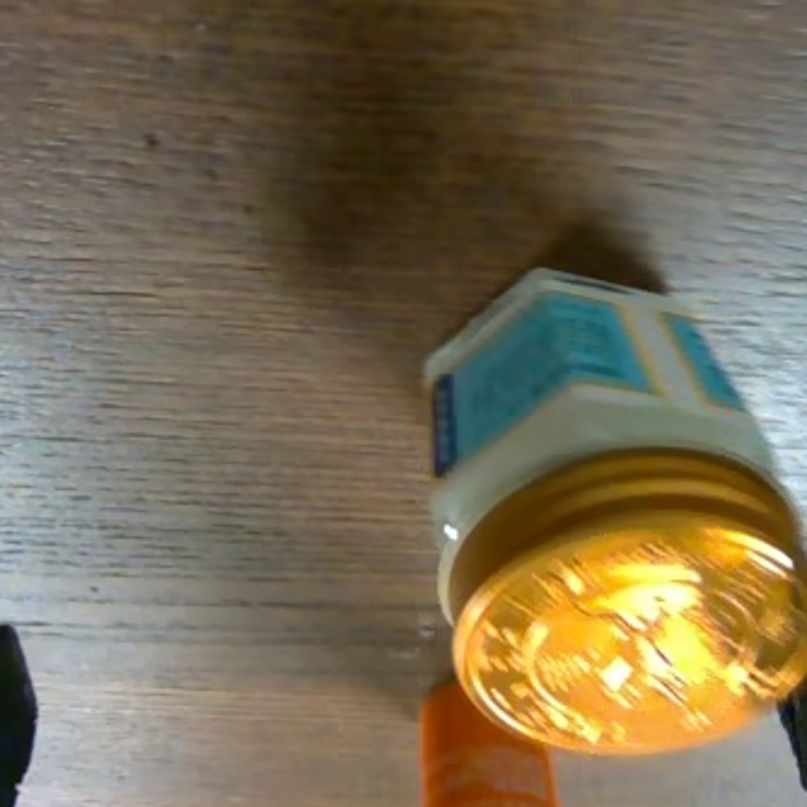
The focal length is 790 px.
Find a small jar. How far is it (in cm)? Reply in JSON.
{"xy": [634, 595], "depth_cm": 7.6}
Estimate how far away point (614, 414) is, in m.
0.082
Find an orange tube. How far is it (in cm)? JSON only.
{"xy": [489, 774], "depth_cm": 14.8}
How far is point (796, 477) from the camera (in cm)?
13.6
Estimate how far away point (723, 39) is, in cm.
9.6
